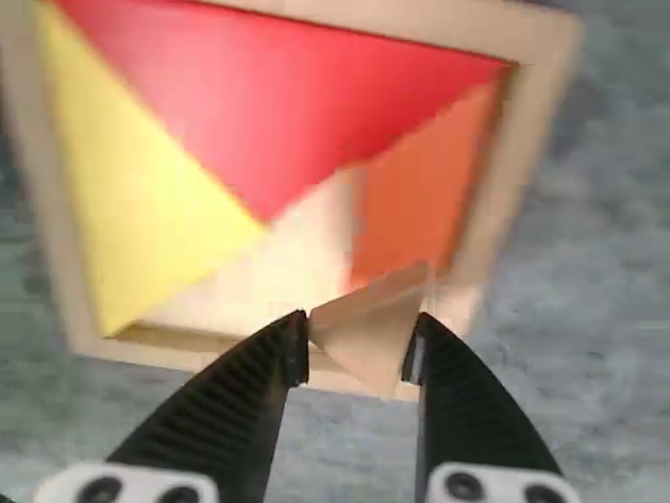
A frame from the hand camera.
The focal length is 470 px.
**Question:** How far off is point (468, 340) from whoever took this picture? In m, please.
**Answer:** around 0.160 m

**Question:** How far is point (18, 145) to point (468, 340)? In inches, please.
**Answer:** around 5.6 in

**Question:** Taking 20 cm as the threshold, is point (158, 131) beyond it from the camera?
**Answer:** no

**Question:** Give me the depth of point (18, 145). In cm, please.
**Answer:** around 11.7 cm

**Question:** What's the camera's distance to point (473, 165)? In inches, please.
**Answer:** around 4.6 in

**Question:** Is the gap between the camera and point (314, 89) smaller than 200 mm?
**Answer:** yes

